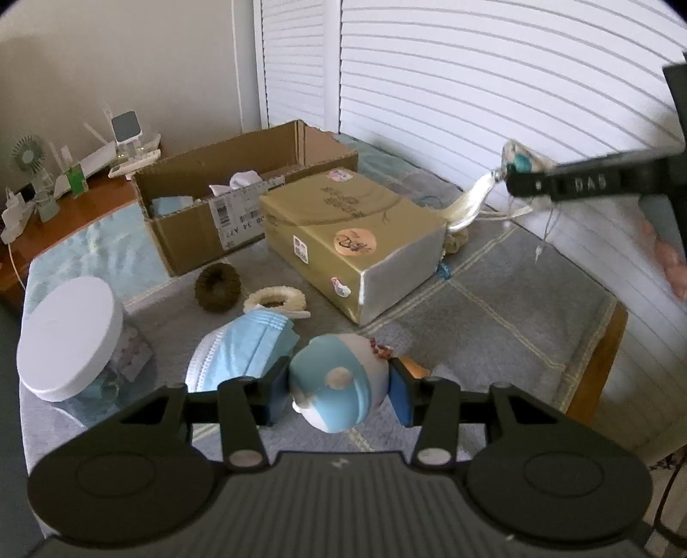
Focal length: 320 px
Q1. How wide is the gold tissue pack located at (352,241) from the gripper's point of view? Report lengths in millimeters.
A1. 142 millimeters.

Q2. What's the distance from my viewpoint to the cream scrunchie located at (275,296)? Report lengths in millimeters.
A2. 252 millimeters.

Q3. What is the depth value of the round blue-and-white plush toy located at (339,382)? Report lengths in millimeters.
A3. 124 millimeters.

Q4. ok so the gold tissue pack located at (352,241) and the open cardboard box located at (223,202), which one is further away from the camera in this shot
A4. The open cardboard box.

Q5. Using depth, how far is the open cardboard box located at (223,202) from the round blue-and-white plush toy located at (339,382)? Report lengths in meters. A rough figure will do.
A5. 0.20 meters.

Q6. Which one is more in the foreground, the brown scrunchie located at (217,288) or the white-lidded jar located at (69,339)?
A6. The white-lidded jar.

